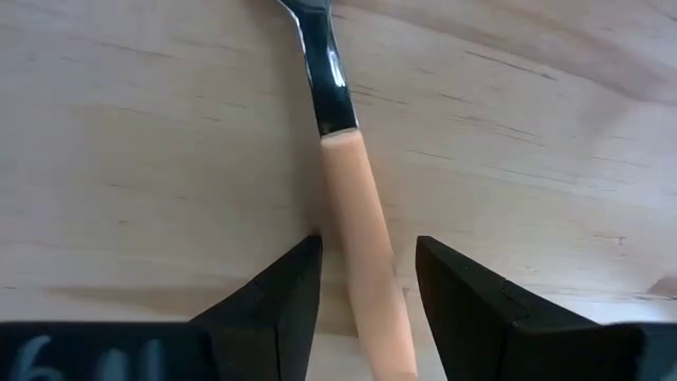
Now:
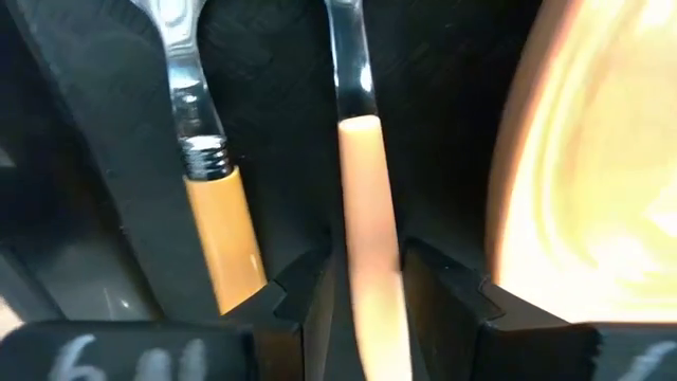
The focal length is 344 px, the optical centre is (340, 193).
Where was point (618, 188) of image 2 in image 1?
out of view
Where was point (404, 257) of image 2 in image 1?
on the gripper
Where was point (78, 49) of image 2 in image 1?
out of view
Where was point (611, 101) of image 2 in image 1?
out of view
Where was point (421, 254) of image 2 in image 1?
on the gripper
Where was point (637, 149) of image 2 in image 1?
out of view
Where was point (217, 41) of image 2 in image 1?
out of view
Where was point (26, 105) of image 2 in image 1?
out of view
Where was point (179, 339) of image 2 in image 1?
on the gripper
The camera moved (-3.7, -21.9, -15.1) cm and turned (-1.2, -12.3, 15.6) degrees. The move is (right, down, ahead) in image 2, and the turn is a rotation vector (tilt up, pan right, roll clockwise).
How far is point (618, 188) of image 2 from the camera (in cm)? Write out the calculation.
In image 1: out of view, so can't triangulate
Depth: about 10.4 cm
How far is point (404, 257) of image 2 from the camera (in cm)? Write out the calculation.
In image 1: it moves with the camera, so can't triangulate
Depth: about 10.2 cm
